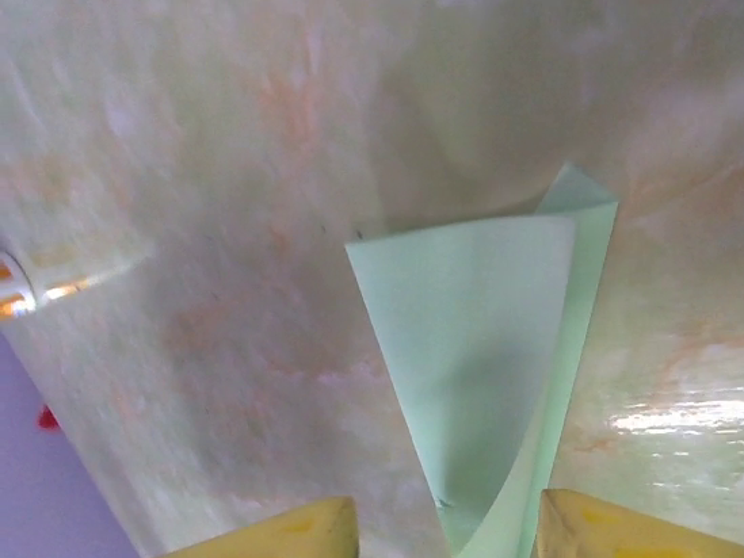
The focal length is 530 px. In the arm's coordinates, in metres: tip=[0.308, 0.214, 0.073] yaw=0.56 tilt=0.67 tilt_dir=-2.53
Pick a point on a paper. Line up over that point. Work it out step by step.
Paper: at (485, 263)
Spot straight below the gripper: (592, 365)
Error right in the picture ≈ -0.033 m
Error up in the picture ≈ 0.022 m
Picture right, in the arm's axes = (cos(yaw), sin(yaw)) = (cos(0.56), sin(0.56)) = (0.847, 0.531)
Picture up, in the arm's axes = (-sin(yaw), cos(yaw)) = (-0.531, 0.847)
Move = error right × picture right + error up × picture up = -0.033 × (0.847, 0.531) + 0.022 × (-0.531, 0.847) = (-0.040, 0.001) m
New position = tip + move = (0.308, 0.214) + (-0.040, 0.001) = (0.268, 0.215) m
Length of the move = √((-0.040)² + 0.001²) = 0.040 m
Lined up before the move (within 0.02 m)? 0.040 ≥ 0.02, so no
